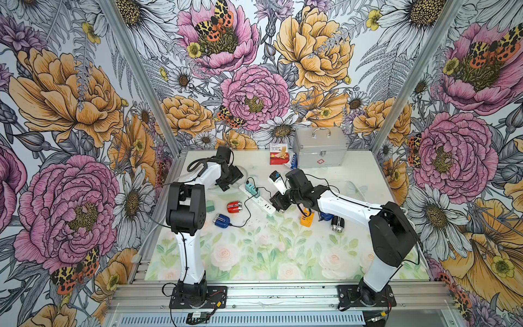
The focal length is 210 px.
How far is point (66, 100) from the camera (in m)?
0.58
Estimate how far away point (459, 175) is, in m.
0.73
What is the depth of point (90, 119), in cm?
65.8
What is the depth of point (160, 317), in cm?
71.9
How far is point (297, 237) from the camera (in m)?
0.91
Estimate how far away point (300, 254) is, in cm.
85.8
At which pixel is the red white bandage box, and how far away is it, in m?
(279, 154), 1.172 m
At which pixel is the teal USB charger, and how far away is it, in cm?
(249, 188), 98.8 cm
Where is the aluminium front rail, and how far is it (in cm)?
(161, 297), 74.9 cm
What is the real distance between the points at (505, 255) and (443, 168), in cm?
32.1
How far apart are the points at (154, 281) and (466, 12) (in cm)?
146.9
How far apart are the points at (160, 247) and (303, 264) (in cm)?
60.2
